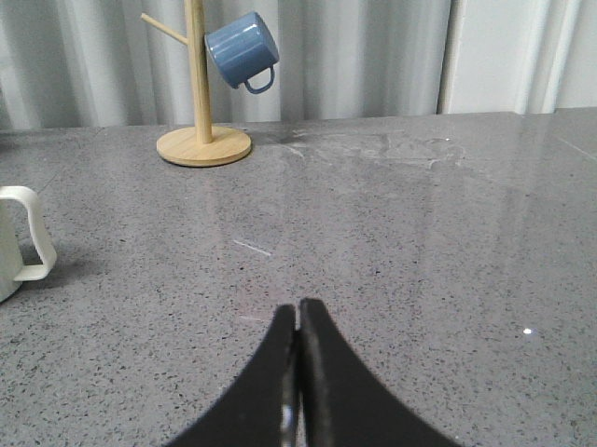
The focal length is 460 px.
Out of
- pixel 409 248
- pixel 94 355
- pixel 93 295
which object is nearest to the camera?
pixel 94 355

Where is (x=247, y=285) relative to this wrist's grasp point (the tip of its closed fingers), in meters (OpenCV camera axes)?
(-0.043, 0.024, 0.240)

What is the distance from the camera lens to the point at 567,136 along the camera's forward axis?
0.656 metres

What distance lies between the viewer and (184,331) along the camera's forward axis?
0.313 metres

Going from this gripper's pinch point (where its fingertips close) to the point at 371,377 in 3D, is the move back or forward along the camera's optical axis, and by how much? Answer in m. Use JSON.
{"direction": "back", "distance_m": 0.037}

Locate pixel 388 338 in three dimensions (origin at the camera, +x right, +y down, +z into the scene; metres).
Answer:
(0.057, 0.083, 0.303)

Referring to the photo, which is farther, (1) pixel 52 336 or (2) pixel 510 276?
(2) pixel 510 276

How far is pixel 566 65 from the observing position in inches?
29.11

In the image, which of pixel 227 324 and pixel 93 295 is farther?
pixel 93 295

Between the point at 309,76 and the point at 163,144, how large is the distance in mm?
278

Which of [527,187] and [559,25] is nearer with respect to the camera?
[527,187]

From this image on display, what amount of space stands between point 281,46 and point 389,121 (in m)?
0.210

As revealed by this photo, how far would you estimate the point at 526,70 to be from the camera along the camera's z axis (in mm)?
735

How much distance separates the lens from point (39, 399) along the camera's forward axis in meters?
0.265

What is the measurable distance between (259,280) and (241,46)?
0.301m

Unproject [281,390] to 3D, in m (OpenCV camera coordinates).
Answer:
(-0.003, 0.029, 0.076)

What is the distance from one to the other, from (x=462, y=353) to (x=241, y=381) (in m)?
0.246

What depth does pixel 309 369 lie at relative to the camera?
0.288 ft

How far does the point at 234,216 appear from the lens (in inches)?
18.12

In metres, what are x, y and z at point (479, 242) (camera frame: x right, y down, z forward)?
(0.158, 0.026, 0.409)

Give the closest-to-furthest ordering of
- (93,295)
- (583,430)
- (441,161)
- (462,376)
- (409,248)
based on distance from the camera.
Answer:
(583,430) < (462,376) < (93,295) < (409,248) < (441,161)

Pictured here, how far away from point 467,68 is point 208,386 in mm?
661

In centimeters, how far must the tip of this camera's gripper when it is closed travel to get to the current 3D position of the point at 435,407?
17.3

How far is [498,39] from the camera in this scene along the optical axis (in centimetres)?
72.1

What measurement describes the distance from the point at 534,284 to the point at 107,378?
12.12 inches

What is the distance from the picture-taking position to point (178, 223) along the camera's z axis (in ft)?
1.469

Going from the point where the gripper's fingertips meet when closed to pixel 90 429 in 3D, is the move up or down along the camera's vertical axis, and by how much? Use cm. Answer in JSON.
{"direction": "down", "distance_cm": 8.4}
